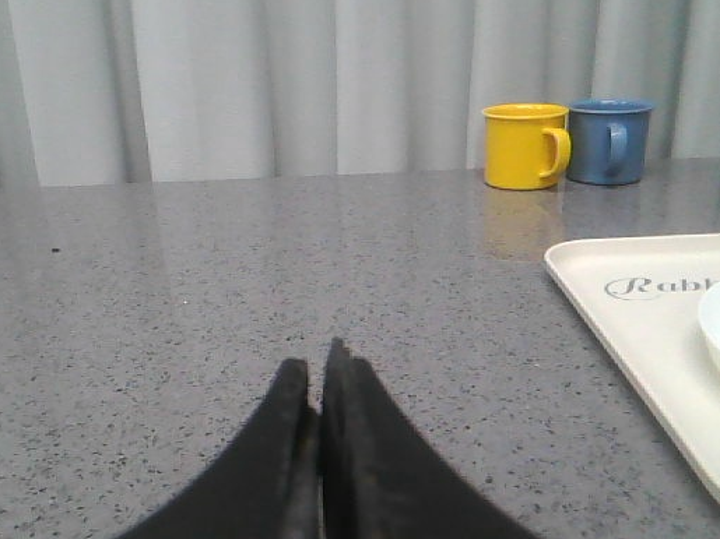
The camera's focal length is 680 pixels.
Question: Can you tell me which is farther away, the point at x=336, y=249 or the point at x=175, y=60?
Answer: The point at x=175, y=60

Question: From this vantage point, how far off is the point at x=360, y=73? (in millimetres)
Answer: Approximately 683 mm

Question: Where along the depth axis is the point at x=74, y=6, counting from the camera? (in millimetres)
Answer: Approximately 648 mm

